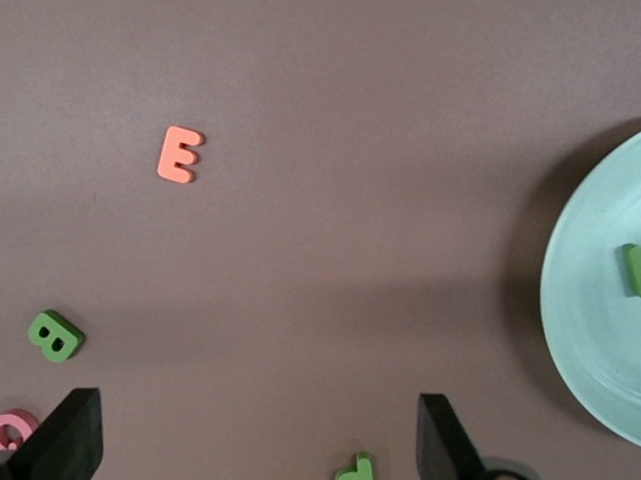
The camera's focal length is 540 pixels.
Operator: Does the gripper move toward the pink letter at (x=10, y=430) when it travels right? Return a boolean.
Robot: False
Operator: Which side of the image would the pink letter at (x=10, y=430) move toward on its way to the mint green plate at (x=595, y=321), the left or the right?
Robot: right
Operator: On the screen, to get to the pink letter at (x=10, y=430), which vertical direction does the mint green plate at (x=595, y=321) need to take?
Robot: down
